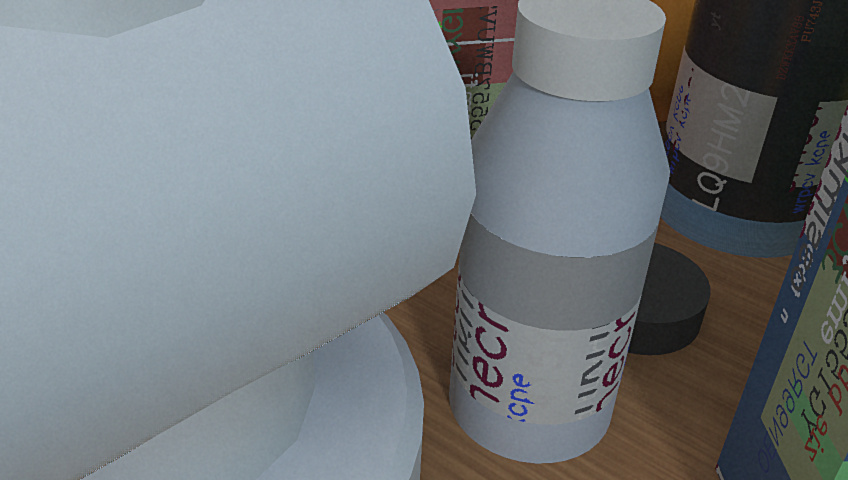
> Note to self: check how much farther pixel 464,285 is from the camera than pixel 325,472.
Options: 3.3 cm | 2.1 cm
3.3 cm
> Note to self: check how much farther pixel 463,58 is from the camera than the bottle at pixel 559,229.
Options: 22.3 cm | 5.0 cm | 47.1 cm | 10.5 cm
10.5 cm
> Note to self: check how much farther pixel 703,282 is from the camera than pixel 819,383.
Options: 9.5 cm | 19.3 cm | 13.5 cm
9.5 cm
> what is distance of pixel 306,394 to the camera
Options: 6.8 cm | 11.3 cm | 31.4 cm | 18.8 cm
18.8 cm
> Where along the depth axis is pixel 814,478, counting from the camera?
Options: 17.6 cm | 9.4 cm
17.6 cm
